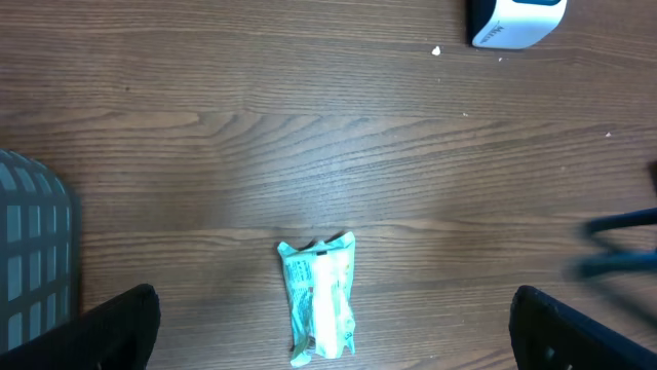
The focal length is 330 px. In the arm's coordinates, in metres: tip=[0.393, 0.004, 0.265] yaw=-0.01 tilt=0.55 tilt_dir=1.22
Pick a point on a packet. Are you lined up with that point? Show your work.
Packet: at (318, 266)
Going straight down, the gripper lands at: (278, 232)
Gap right in the picture ≈ 0.039 m
Gap up in the picture ≈ -0.031 m
Picture right, in the arm's axes = (cos(yaw), sin(yaw)) = (cos(-0.01), sin(-0.01)) = (1.000, -0.010)
Picture up, in the arm's axes = (-sin(yaw), cos(yaw)) = (0.010, 1.000)
Move = gap right · picture right + gap up · picture up = 0.039 · (1.000, -0.010) + (-0.031) · (0.010, 1.000) = (0.039, -0.031) m
Goal = tip + move = (0.393, 0.004) + (0.039, -0.031) = (0.432, -0.027) m
Distance to move = √(0.039² + (-0.031)²) = 0.050 m
Lined up (within 0.02 m)? 0.050 ≥ 0.02, so no
